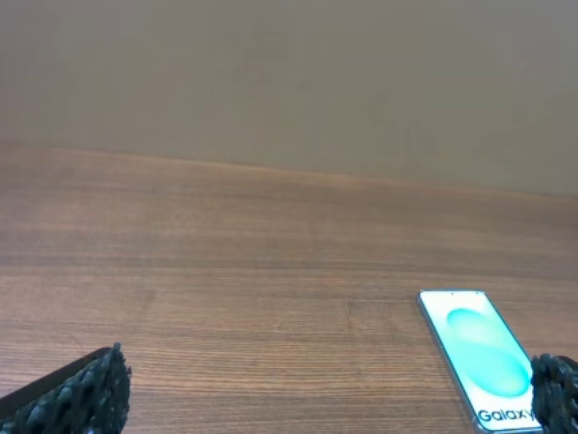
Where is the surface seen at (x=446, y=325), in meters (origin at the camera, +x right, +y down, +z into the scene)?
(0.134, 0.092, 0.358)

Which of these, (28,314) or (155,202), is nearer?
(28,314)

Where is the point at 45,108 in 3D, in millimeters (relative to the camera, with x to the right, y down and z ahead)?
(-306, -137, 590)

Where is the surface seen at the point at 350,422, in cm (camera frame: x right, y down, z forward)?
(4.1, 13.4, 28.1)

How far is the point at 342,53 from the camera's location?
549mm

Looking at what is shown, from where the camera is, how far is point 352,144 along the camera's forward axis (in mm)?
612

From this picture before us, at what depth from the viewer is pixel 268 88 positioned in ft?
1.88

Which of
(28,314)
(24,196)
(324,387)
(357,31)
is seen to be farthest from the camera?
(357,31)

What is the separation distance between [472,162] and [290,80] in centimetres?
29.2

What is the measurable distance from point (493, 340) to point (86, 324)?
320mm

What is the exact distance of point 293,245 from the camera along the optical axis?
459mm

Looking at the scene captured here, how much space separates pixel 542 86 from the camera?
0.57 metres

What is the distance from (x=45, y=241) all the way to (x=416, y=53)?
0.47m

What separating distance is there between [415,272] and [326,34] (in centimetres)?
31.2

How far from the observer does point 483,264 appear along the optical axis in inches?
18.01

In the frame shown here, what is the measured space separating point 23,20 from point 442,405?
1.954ft

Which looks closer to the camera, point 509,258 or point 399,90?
point 509,258

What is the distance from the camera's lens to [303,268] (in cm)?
42.5

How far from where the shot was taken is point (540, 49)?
0.54 m

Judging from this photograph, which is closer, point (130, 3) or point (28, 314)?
point (28, 314)

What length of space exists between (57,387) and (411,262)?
40.8cm

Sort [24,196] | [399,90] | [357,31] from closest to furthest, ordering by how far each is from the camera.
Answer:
[24,196], [357,31], [399,90]

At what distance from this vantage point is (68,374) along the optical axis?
8.2 centimetres
